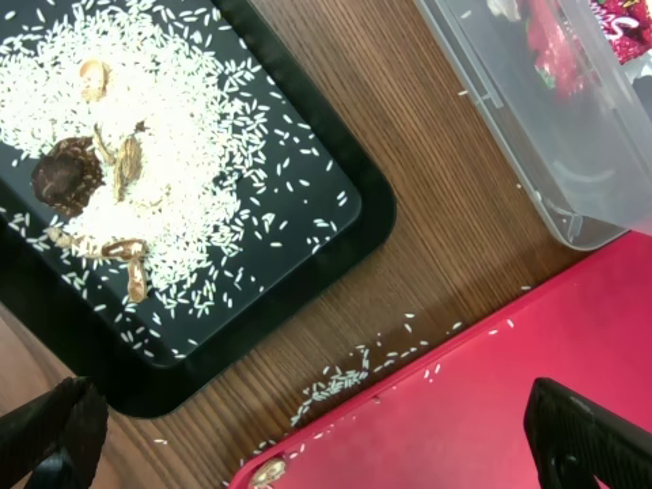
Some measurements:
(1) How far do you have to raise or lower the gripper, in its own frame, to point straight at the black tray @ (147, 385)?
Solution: down by 4.5 inches
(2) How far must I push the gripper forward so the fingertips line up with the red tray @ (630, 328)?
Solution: 6.7 inches
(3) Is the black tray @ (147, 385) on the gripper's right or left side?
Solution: left
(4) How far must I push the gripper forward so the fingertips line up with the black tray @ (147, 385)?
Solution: 4.9 inches
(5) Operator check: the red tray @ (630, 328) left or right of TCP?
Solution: right
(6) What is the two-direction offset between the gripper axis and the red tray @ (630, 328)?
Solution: right by 8.4 inches / down by 4.3 inches
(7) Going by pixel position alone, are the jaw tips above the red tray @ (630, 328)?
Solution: no
